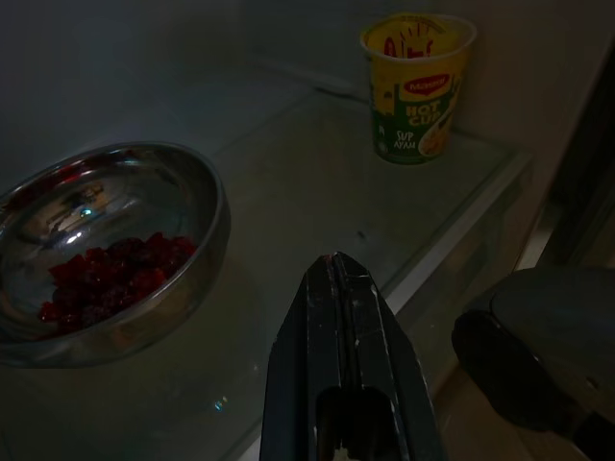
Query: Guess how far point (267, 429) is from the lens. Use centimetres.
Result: 6 centimetres
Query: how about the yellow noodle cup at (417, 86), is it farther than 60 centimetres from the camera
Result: nope
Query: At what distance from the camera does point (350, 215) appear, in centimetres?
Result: 33 centimetres
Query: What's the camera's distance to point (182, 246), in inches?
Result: 11 inches
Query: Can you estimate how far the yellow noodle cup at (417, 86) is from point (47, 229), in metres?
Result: 0.29 metres
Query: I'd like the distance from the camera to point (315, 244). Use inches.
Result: 12 inches
